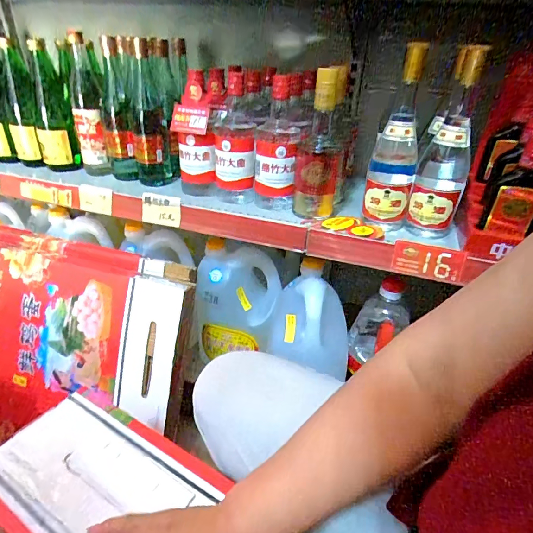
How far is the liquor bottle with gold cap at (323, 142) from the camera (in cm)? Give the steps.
Endpoints: (337, 66), (309, 219)
Real span: about 25.9 cm
Span in the image = sqrt((337 - 309)^2 + (219 - 66)^2) = 156 px
Focal length: about 370 px
Distance from the camera = focal length * real span / span in the image = 370 * 25.9 / 156 = 61.4 cm
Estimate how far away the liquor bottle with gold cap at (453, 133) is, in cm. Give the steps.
Endpoints: (474, 45), (426, 236)
Real span: about 30.0 cm
Span in the image = sqrt((474 - 426)^2 + (236 - 45)^2) = 197 px
Distance from the camera = focal length * real span / span in the image = 370 * 30.0 / 197 = 56.3 cm
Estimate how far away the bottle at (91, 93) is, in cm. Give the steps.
Endpoints: (77, 30), (95, 175)
Real span: about 29.4 cm
Span in the image = sqrt((95 - 77)^2 + (175 - 30)^2) = 146 px
Distance from the camera = focal length * real span / span in the image = 370 * 29.4 / 146 = 74.5 cm
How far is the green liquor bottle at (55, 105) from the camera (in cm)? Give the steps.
Endpoints: (34, 38), (64, 171)
Real span: about 28.0 cm
Span in the image = sqrt((64 - 34)^2 + (171 - 38)^2) = 136 px
Distance from the camera = focal length * real span / span in the image = 370 * 28.0 / 136 = 76.2 cm
